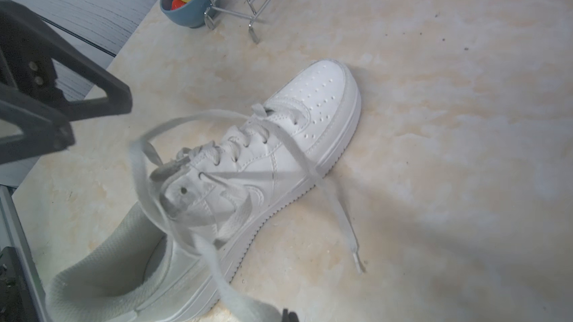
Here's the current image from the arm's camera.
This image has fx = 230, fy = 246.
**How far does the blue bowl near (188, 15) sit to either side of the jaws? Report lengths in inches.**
6.0 in to the left to line up with the blue bowl near (188, 15).

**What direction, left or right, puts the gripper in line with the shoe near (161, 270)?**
The answer is left.

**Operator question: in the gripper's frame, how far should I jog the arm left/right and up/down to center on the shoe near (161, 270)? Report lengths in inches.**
The sideways and vertical offset from the gripper's axis to the shoe near (161, 270) is 3.2 in to the left and 0.9 in down.

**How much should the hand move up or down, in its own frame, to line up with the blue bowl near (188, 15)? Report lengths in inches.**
The up/down move of the end effector in its own frame that lines it up with the blue bowl near (188, 15) is 6.3 in up.

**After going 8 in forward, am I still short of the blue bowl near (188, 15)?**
Yep

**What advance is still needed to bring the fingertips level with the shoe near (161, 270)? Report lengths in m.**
Approximately 0.048 m.

